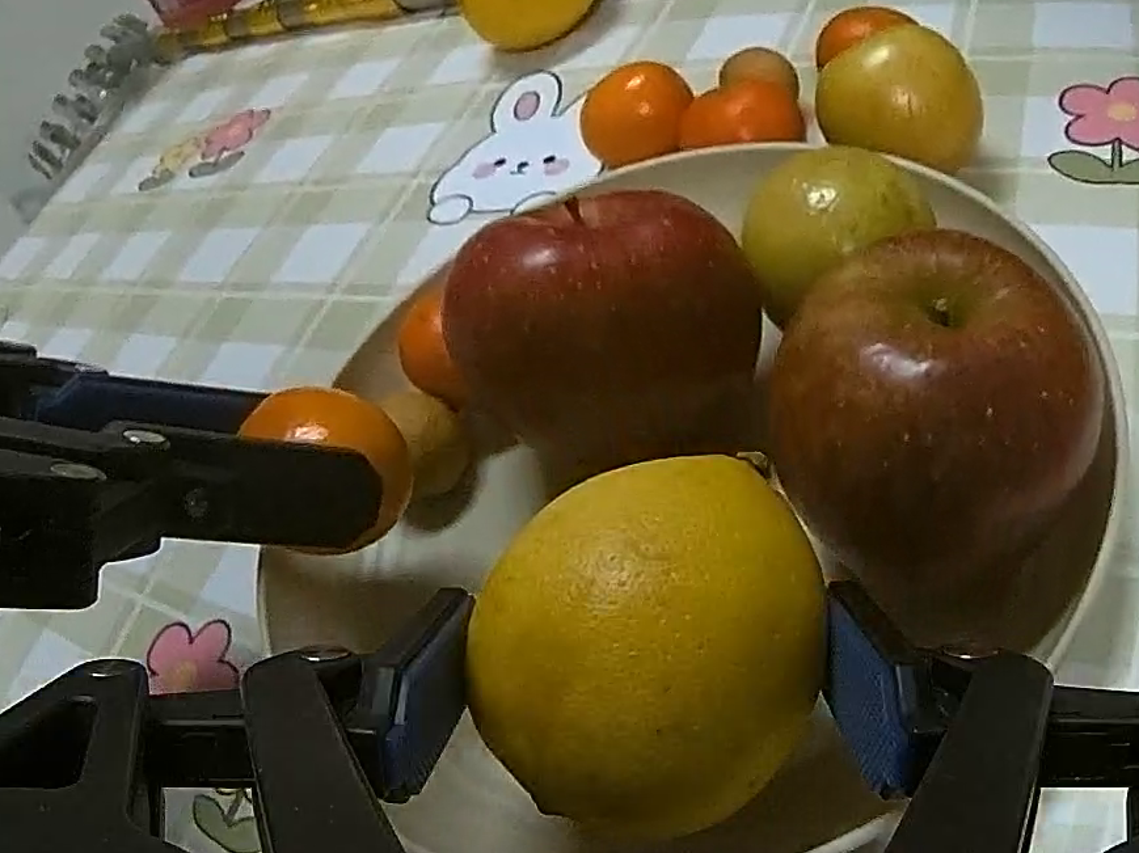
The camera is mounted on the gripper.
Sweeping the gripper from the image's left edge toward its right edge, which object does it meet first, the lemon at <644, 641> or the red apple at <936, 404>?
The lemon.
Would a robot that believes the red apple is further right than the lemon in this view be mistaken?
No.
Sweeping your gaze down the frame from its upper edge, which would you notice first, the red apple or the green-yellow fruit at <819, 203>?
The green-yellow fruit.
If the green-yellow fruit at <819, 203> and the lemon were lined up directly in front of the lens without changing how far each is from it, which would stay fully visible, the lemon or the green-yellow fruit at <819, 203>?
The lemon.
